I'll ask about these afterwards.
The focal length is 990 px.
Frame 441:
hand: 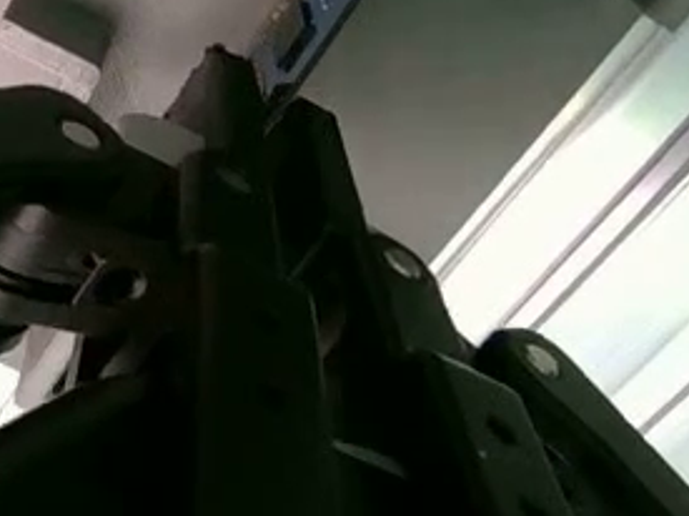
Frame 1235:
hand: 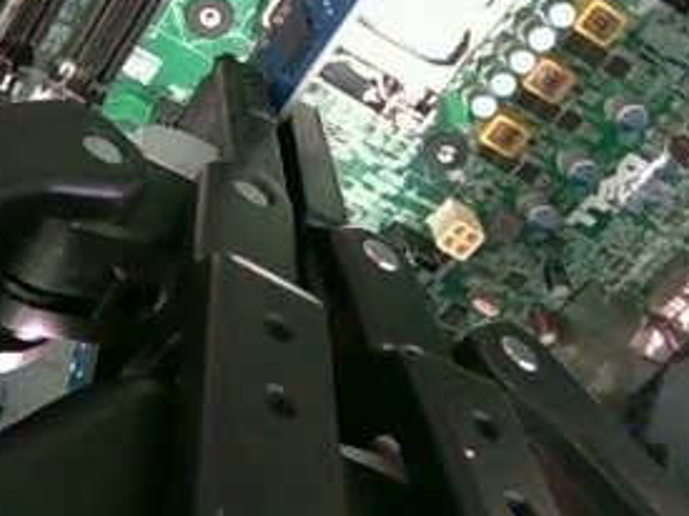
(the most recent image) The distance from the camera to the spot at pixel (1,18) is 22.4 cm.
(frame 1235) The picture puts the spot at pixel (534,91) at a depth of 26.1 cm.
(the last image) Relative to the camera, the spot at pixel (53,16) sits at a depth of 23.3 cm.
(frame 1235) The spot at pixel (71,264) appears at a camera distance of 10.6 cm.
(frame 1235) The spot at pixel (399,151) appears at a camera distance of 27.4 cm.
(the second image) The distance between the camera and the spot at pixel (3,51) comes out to 23.3 cm.
